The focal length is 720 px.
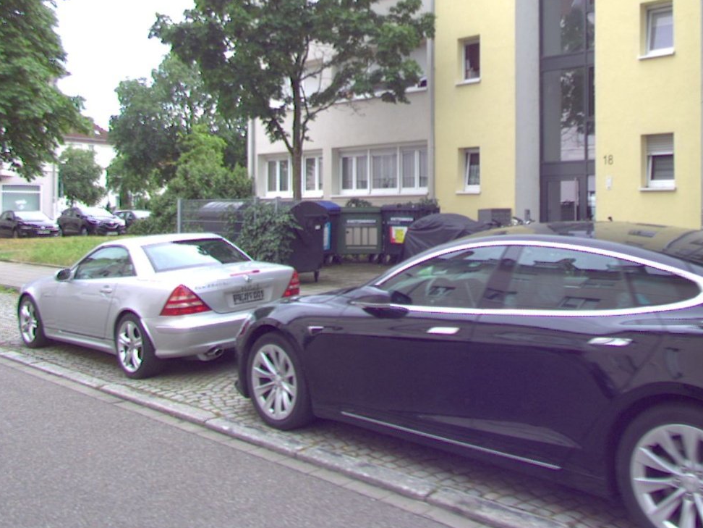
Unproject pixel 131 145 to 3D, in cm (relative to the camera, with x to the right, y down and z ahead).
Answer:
(-1647, -875, 5520)

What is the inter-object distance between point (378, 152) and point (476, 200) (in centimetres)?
390

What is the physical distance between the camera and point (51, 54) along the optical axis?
104ft

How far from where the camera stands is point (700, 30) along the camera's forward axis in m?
13.7

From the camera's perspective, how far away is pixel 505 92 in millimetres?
17121

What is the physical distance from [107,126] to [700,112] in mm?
51551

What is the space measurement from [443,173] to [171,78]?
4307 centimetres

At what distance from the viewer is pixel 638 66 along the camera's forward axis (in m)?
14.7

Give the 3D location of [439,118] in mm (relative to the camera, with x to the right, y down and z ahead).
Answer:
(2318, -3717, 18633)

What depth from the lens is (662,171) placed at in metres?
14.9

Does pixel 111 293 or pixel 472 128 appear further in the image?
pixel 472 128

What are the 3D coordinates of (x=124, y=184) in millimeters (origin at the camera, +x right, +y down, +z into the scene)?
(-20314, -7088, 66188)

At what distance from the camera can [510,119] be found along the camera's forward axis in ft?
56.1

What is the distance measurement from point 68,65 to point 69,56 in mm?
395

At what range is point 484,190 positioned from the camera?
17746 mm

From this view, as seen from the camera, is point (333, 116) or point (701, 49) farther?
point (333, 116)

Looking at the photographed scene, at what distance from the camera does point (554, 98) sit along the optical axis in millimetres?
18266

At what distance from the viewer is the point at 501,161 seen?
683 inches

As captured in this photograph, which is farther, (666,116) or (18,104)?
(18,104)

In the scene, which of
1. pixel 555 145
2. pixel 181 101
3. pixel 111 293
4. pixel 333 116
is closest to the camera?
pixel 111 293

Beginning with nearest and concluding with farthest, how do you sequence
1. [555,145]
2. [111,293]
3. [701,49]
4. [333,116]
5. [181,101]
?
[111,293]
[701,49]
[555,145]
[333,116]
[181,101]

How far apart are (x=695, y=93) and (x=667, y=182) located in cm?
190

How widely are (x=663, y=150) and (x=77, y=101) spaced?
927 inches
